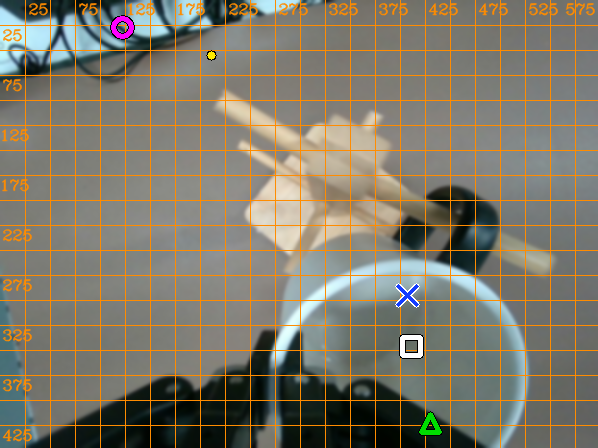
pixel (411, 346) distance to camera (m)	0.21
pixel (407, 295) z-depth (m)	0.21
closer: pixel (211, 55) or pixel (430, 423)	pixel (430, 423)
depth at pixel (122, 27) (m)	0.50
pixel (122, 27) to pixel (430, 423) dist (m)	0.59
